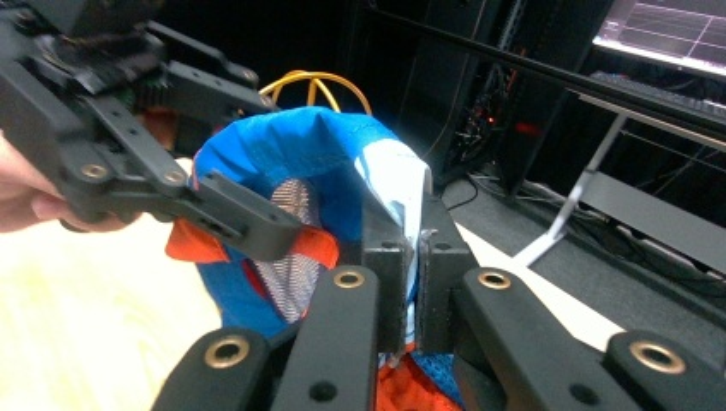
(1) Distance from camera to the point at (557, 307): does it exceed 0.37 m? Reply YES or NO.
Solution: YES
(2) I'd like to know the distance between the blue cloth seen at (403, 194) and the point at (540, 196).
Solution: about 2.21 m
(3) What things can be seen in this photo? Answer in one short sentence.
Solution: In view are black gripper fingers, a blue and orange fabric item, part of a hand, a yellow cable, a pale tabletop, and a desk with a screen.
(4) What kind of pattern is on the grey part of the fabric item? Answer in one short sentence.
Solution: The grey part has a fine pattern of light and dark lines.
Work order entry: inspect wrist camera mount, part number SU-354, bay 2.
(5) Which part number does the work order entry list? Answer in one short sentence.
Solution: The work order lists part number SU-354.
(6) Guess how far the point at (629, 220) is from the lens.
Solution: about 1.54 m
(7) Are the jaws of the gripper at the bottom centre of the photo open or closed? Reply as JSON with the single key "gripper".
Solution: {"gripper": "closed"}
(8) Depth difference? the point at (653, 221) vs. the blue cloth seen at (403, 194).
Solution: about 1.40 m
